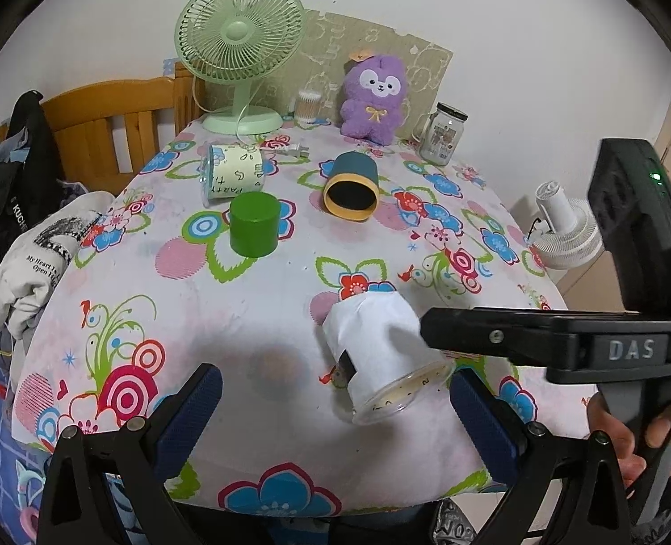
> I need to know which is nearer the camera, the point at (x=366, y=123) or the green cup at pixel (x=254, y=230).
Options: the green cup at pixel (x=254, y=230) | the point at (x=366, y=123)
the green cup at pixel (x=254, y=230)
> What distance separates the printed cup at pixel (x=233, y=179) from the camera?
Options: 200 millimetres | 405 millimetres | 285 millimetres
285 millimetres
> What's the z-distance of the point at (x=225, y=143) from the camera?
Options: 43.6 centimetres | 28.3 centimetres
43.6 centimetres
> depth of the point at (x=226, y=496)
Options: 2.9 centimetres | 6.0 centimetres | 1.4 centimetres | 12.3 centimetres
12.3 centimetres
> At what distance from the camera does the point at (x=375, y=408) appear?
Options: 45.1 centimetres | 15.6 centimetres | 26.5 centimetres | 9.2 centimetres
15.6 centimetres
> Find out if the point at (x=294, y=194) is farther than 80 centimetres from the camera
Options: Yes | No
No
